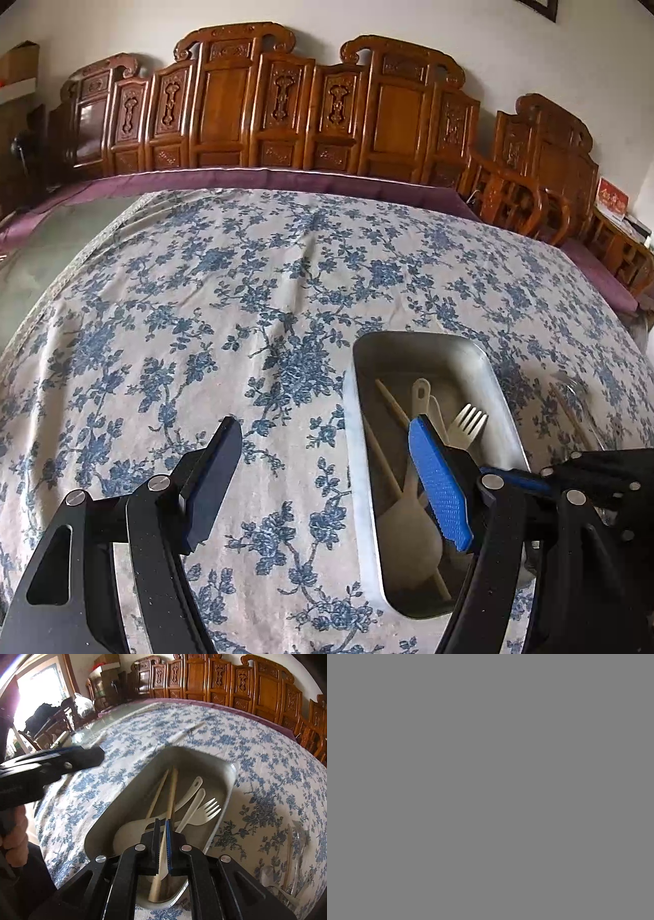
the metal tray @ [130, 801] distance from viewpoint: 17.3 cm
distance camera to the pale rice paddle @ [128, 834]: 15.3 cm
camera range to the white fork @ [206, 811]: 16.6 cm
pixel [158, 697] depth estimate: 118.7 cm
